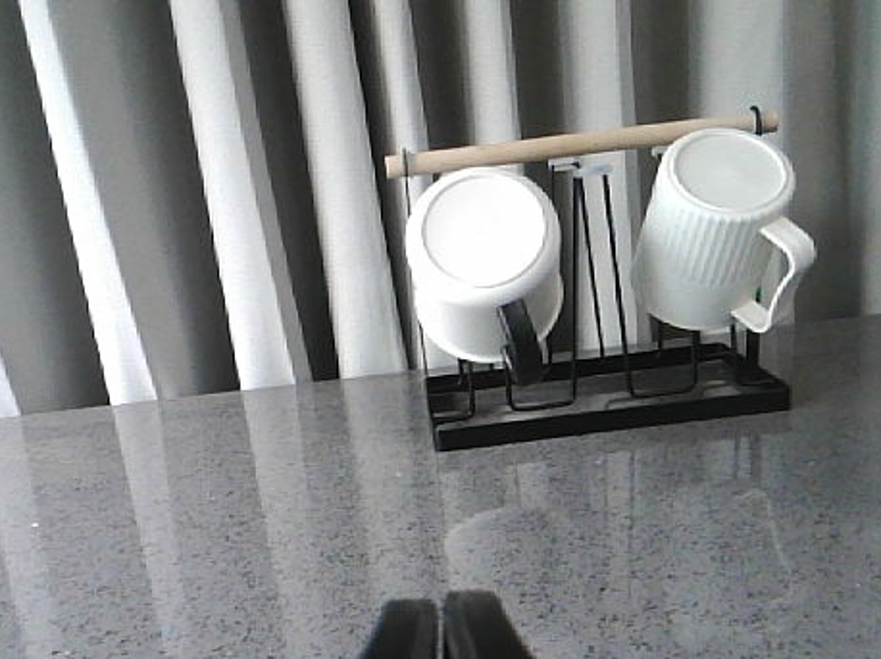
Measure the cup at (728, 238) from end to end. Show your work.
True size: about 11.6 cm
Edges: (704, 328), (757, 138)
Size in the image = sqrt((757 - 704)^2 + (328 - 138)^2) = 197 px
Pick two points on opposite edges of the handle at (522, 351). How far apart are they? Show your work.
True size: about 5.0 cm
Edges: (506, 304), (533, 384)
Size in the image = sqrt((533 - 506)^2 + (384 - 304)^2) = 84 px
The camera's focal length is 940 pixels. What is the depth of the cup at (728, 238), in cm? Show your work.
Depth = focal length * true size / size in the image = 940 * 11.6 / 197 = 55.4 cm
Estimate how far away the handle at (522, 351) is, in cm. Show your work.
Depth = focal length * true size / size in the image = 940 * 5.0 / 84 = 56.0 cm
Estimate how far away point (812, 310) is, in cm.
83.3
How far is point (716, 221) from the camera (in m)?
0.530
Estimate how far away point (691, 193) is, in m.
0.540
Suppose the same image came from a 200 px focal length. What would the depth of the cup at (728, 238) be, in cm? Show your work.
Depth = focal length * true size / size in the image = 200 * 11.6 / 197 = 11.8 cm
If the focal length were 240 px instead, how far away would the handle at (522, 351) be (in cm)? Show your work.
Depth = focal length * true size / size in the image = 240 * 5.0 / 84 = 14.3 cm
